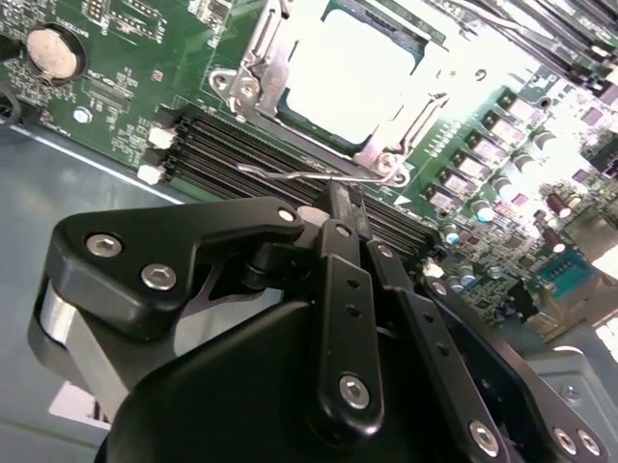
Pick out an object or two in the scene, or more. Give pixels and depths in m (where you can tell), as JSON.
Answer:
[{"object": "cpu cover", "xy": [263, 60], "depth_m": 0.154}, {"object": "thin wire locking lever", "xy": [285, 176]}]

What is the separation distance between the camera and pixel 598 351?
0.181m

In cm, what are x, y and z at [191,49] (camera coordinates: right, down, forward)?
(-4.9, -7.5, 15.9)

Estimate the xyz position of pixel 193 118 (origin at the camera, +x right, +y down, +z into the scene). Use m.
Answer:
(-0.050, -0.049, 0.168)

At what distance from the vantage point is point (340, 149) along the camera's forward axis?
176 millimetres

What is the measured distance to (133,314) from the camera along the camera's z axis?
66mm

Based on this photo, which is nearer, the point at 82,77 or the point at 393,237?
the point at 82,77

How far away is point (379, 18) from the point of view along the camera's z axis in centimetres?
14.4

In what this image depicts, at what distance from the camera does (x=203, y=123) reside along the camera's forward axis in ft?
0.564

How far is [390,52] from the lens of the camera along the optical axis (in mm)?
147

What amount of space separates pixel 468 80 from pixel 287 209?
100mm

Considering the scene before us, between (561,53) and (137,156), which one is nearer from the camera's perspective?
(561,53)

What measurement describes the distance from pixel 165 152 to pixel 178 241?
0.340 feet

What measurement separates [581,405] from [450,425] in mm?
142

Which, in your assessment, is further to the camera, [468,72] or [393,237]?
[393,237]

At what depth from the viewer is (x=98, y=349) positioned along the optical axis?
0.065 m

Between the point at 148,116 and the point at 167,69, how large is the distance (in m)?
0.025

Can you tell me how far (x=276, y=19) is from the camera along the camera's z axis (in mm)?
145
